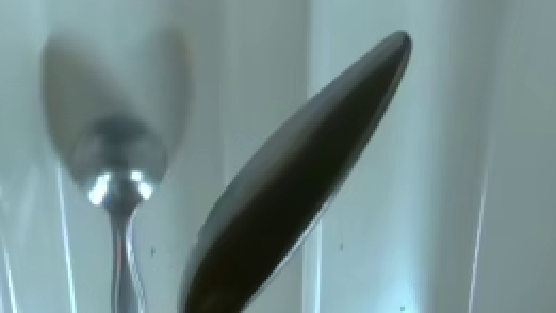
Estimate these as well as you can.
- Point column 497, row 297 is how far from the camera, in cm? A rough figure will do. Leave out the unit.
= 24
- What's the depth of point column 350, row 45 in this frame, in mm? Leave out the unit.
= 207
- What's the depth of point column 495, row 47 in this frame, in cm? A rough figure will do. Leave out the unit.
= 21
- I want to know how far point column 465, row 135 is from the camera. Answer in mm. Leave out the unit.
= 222
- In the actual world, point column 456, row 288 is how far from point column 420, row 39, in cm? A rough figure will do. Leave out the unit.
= 9
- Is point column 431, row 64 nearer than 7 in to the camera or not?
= nope
